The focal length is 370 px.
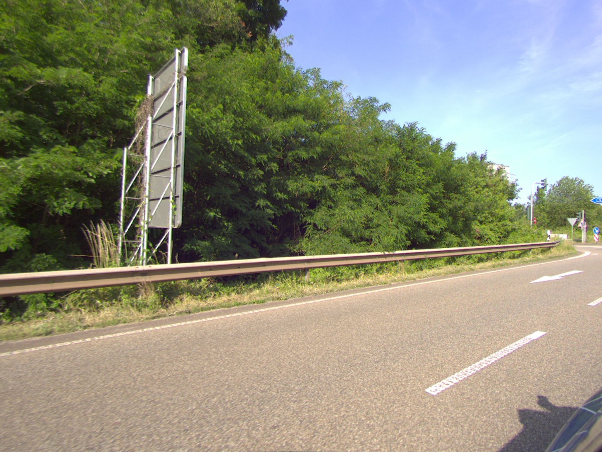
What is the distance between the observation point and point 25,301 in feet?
28.7

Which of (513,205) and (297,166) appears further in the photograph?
(513,205)

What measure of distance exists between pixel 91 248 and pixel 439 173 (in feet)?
47.3

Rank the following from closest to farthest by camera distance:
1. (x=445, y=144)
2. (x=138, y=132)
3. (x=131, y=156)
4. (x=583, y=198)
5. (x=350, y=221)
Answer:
(x=131, y=156)
(x=138, y=132)
(x=350, y=221)
(x=445, y=144)
(x=583, y=198)

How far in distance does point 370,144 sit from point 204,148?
8.96 meters

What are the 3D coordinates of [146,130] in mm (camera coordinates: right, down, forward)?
(-3767, -2253, 9023)

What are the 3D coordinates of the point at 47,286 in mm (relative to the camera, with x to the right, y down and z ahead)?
(-3724, 852, 5403)

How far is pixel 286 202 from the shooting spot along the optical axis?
51.4 feet

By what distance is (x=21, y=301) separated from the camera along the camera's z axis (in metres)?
8.73

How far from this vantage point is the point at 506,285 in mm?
9518

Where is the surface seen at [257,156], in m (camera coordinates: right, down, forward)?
(-1.58, -2.42, 13.51)

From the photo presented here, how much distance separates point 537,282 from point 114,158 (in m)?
11.2

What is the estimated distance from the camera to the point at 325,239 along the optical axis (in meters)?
14.1

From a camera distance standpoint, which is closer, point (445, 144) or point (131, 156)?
point (131, 156)

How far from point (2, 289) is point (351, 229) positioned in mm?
12254

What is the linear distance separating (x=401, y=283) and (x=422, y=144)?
902 centimetres

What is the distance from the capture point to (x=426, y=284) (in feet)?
31.3

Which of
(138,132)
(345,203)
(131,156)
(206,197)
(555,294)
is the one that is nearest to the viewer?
(555,294)

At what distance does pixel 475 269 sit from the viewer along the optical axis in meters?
13.0

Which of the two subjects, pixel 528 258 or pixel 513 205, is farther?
pixel 513 205

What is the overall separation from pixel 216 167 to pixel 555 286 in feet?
32.6

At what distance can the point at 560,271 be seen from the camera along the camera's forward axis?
42.5 feet

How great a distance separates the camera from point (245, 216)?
13385mm
